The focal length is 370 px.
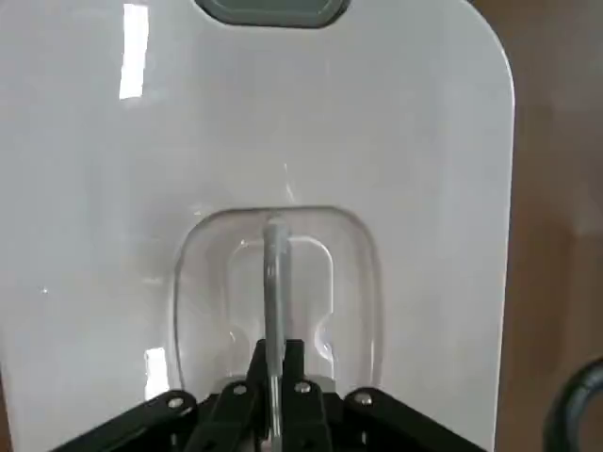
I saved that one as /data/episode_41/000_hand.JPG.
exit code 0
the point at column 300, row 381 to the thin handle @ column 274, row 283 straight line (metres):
0.05
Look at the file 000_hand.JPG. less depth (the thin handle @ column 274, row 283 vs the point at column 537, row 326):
thin handle @ column 274, row 283
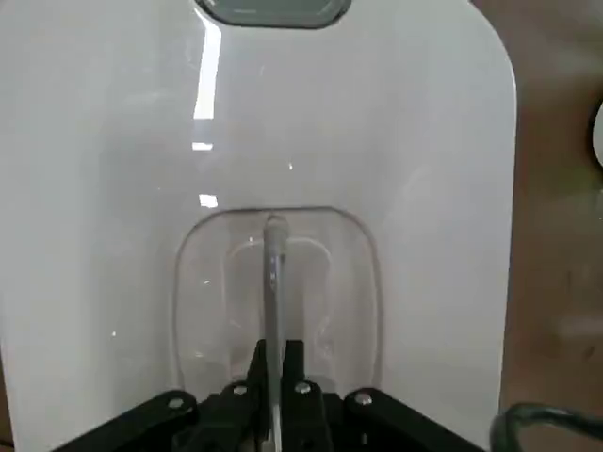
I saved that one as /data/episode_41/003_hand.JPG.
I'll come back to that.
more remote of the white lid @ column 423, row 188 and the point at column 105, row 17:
white lid @ column 423, row 188
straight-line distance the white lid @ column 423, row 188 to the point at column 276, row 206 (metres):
0.07
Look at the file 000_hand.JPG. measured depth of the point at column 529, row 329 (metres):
0.43
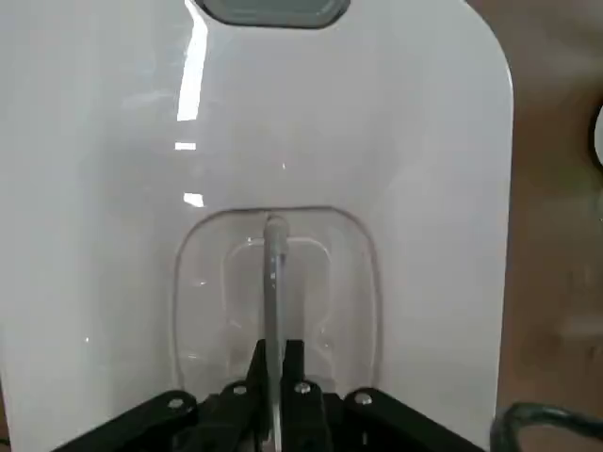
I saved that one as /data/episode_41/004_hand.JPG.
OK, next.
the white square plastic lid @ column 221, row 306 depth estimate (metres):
0.15
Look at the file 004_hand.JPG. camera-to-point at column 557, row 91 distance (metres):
0.51
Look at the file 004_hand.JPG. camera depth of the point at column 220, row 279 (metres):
0.15
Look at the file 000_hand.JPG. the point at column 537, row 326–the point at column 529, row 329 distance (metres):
0.01
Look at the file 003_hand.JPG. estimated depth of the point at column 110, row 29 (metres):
0.13
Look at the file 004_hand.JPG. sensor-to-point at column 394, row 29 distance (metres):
0.14
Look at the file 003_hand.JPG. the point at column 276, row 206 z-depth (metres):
0.16
